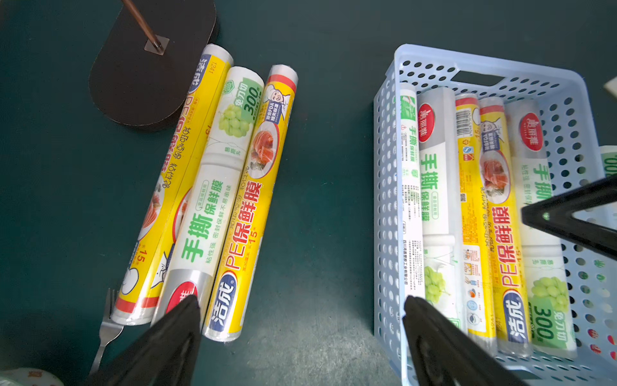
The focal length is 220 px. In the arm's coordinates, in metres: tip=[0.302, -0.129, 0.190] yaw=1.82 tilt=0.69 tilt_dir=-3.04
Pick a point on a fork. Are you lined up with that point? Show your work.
Fork: at (110, 330)
Where the gripper would land if lowered straight down: (288, 263)
Error right in the picture ≈ -0.195 m
Error up in the picture ≈ -0.063 m
Picture right, in the arm's axes = (cos(yaw), sin(yaw)) = (cos(1.82), sin(1.82)) = (-0.247, 0.969)
Picture up, in the arm's axes = (-sin(yaw), cos(yaw)) = (-0.969, -0.247)
Move = error right × picture right + error up × picture up = -0.195 × (-0.247, 0.969) + (-0.063) × (-0.969, -0.247) = (0.109, -0.173) m
New position = tip + move = (0.302, -0.129) + (0.109, -0.173) = (0.411, -0.302) m
Distance to move = √(0.109² + (-0.173)²) = 0.204 m
Lined up (within 0.02 m)? 0.204 ≥ 0.02, so no
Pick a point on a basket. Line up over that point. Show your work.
Basket: at (423, 66)
Where the gripper would land if lowered straight down: (288, 263)
Error right in the picture ≈ 0.162 m
Error up in the picture ≈ 0.223 m
Picture right, in the arm's axes = (cos(yaw), sin(yaw)) = (cos(1.82), sin(1.82)) = (-0.247, 0.969)
Picture up, in the arm's axes = (-sin(yaw), cos(yaw)) = (-0.969, -0.247)
Move = error right × picture right + error up × picture up = 0.162 × (-0.247, 0.969) + 0.223 × (-0.969, -0.247) = (-0.256, 0.102) m
New position = tip + move = (0.302, -0.129) + (-0.256, 0.102) = (0.046, -0.027) m
Distance to move = √((-0.256)² + 0.102²) = 0.276 m
Lined up to begin with (within 0.02 m)? 0.276 ≥ 0.02, so no
